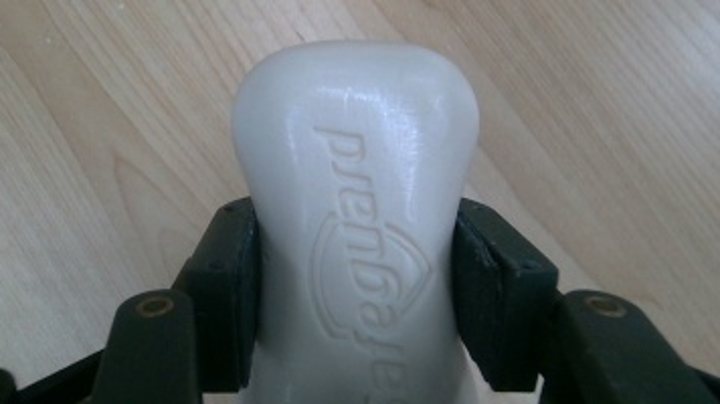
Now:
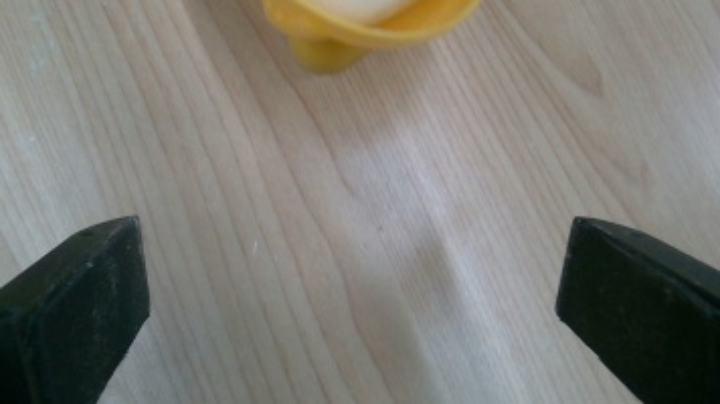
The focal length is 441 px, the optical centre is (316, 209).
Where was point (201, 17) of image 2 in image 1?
out of view
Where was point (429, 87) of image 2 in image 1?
out of view
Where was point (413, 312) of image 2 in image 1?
[502, 92]
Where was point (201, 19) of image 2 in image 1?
out of view
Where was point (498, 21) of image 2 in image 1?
out of view
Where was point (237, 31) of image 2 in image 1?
out of view
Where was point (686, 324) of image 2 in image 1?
on the gripper
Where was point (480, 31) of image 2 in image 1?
out of view
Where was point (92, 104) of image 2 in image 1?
out of view
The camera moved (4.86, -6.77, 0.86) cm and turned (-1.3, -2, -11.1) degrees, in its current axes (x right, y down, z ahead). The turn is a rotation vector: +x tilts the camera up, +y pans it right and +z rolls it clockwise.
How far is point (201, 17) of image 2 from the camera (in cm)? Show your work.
In image 1: out of view, so can't triangulate
Estimated depth ≈ 15.9 cm
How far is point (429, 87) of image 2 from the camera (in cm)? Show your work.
In image 1: out of view, so can't triangulate
Estimated depth ≈ 15.6 cm
